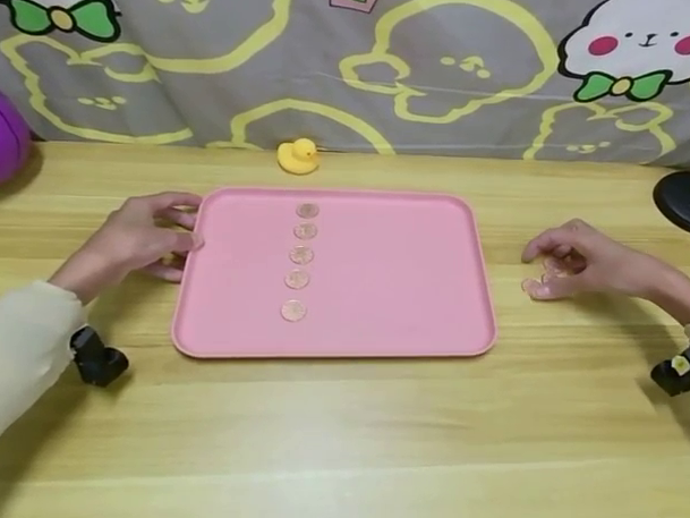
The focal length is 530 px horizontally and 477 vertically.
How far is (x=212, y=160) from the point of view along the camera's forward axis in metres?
0.646

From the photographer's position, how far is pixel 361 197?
0.616 m

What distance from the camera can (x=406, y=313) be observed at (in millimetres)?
526

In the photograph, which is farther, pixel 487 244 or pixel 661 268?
pixel 487 244

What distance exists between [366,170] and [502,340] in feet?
0.929

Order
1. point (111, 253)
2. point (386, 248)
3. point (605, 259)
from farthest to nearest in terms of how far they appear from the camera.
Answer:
point (386, 248)
point (605, 259)
point (111, 253)

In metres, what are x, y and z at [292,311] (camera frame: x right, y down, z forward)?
(-0.050, 0.055, 0.522)

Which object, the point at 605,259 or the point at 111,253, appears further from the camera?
the point at 605,259

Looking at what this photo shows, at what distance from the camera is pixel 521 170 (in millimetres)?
666

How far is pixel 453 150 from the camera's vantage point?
2.178 feet

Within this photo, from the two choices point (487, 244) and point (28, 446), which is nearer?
point (28, 446)

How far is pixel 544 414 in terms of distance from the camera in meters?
0.476

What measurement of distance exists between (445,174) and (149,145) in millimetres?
365

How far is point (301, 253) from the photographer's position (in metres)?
0.564

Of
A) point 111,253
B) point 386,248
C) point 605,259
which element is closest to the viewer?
point 111,253

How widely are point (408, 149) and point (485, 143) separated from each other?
99 mm

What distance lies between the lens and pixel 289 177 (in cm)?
63.6

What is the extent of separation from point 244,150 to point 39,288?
328 millimetres

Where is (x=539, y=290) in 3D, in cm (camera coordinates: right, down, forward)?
(20.6, 3.7, 54.6)

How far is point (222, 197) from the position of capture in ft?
1.982

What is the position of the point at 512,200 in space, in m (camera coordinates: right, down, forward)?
(0.204, -0.078, 0.621)

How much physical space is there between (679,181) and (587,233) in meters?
0.224

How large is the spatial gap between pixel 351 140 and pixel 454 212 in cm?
16.5
